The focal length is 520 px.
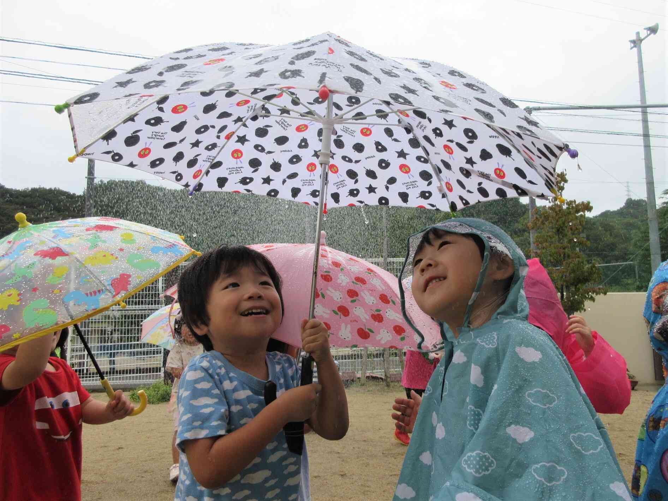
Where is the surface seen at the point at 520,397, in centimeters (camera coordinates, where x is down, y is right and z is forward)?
(36, 46, 129)

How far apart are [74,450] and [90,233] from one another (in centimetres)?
98

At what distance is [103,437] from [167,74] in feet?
21.3

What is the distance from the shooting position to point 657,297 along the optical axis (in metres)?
2.54

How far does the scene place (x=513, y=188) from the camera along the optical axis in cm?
251

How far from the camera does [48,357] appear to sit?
215 centimetres

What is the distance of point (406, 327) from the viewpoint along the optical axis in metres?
2.71

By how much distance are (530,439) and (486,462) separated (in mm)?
117

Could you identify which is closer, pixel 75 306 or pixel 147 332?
pixel 75 306

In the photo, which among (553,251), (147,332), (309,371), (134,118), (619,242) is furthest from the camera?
(619,242)

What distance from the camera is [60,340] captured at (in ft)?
8.38

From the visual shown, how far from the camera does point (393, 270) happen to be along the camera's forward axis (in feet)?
35.8

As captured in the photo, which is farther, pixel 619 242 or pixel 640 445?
pixel 619 242

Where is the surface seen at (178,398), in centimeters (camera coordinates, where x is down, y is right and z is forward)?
(47, -49, 165)

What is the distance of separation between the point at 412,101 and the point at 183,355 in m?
3.87

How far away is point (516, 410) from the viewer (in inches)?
50.3

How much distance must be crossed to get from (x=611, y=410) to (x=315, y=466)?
146 inches

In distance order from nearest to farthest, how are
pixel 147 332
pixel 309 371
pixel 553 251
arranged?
pixel 309 371 < pixel 147 332 < pixel 553 251

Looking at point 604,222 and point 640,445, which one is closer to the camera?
point 640,445

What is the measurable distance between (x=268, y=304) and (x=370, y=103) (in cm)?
127

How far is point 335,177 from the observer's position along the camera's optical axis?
2.99 m

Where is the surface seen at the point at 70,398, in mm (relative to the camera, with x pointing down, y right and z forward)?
(672, -1194, 2381)

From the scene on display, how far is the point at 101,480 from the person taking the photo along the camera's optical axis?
5094 millimetres
